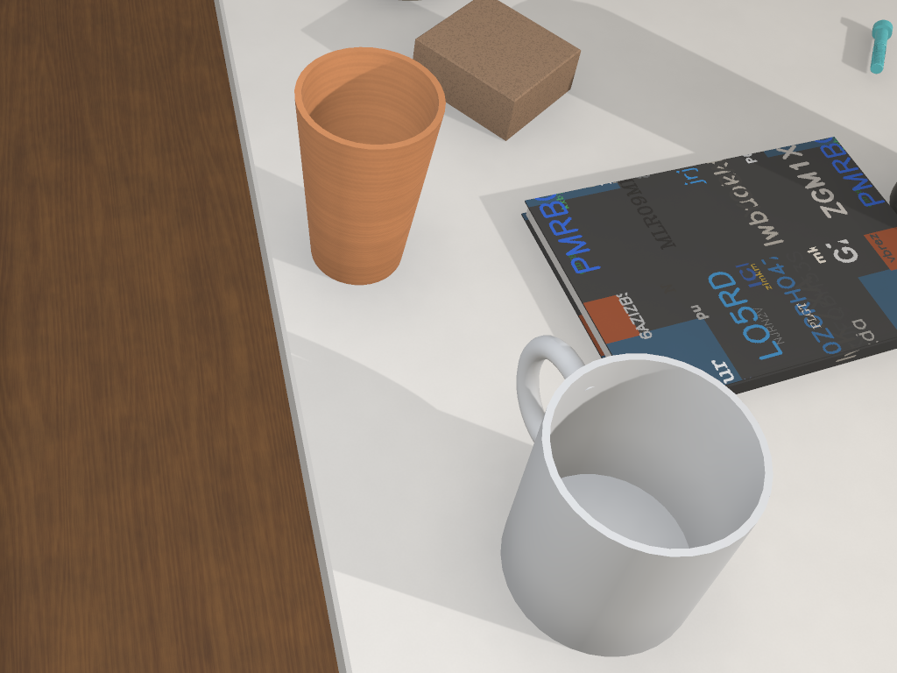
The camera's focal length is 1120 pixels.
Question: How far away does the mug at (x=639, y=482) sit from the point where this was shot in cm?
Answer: 49.9

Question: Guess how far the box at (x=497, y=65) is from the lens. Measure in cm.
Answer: 62.4

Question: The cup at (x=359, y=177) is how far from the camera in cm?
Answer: 48.5

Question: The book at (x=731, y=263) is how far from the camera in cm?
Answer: 58.2

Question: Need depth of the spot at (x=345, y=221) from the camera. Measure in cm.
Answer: 51.3

